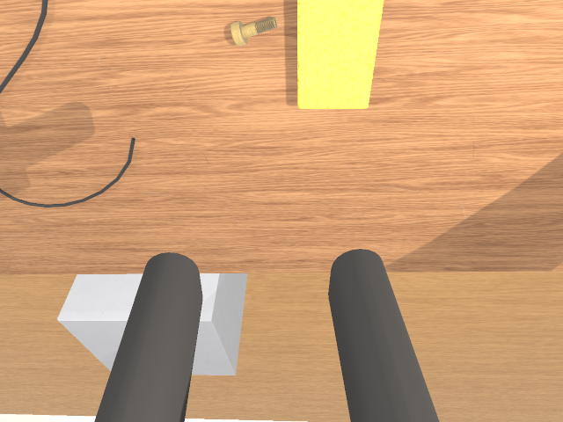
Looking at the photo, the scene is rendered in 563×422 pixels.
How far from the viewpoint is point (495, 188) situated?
1.618 feet

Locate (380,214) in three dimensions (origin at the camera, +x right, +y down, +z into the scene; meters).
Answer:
(0.131, 0.004, 0.537)

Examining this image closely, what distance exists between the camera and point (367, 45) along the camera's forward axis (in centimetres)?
34.1

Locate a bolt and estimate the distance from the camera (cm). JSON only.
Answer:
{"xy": [251, 30], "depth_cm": 34.9}

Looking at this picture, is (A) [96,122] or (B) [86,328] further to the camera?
(B) [86,328]

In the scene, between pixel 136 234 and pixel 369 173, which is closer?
pixel 369 173

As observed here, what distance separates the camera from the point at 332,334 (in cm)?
271.7

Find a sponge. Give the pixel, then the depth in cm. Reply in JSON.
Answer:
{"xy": [336, 52], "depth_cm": 34.7}

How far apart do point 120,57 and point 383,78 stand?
0.254 m

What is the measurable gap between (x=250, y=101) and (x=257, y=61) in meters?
0.044

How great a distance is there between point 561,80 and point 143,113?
416 mm

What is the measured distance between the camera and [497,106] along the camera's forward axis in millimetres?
409

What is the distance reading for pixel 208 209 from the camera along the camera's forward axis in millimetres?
545

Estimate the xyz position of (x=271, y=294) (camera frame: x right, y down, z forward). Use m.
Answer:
(-0.059, 0.483, 2.362)

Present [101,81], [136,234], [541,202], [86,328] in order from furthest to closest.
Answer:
1. [86,328]
2. [136,234]
3. [541,202]
4. [101,81]

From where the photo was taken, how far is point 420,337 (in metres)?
2.688

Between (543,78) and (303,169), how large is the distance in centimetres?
25.4

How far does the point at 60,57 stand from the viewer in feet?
1.282

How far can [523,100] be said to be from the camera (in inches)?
15.87
